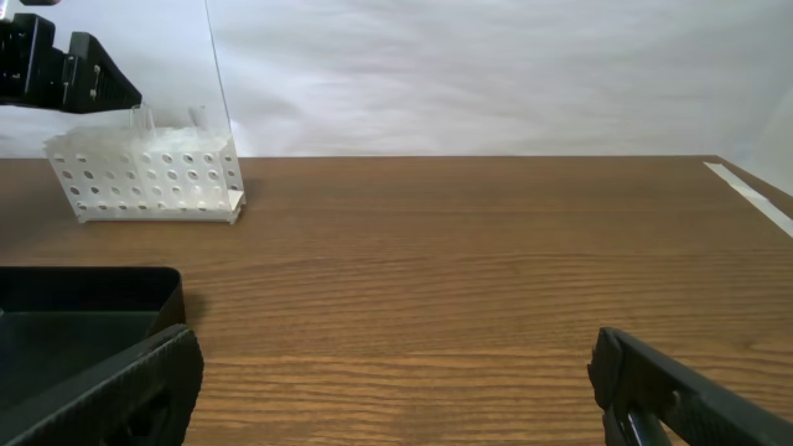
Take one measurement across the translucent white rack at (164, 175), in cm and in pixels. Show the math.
Physical span ≈ 10.6 cm
Edge pixels: (144, 124), (144, 219)
Span in pixels = 219 − 124 = 95 px
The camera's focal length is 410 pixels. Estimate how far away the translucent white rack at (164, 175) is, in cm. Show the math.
Distance = focal length × physical span / span in pixels = 410 × 10.6 / 95 = 45.7 cm
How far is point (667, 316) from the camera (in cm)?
35.3
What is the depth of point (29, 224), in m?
0.449
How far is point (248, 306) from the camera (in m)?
0.350
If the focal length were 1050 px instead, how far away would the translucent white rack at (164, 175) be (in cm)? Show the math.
Distance = focal length × physical span / span in pixels = 1050 × 10.6 / 95 = 117.2 cm
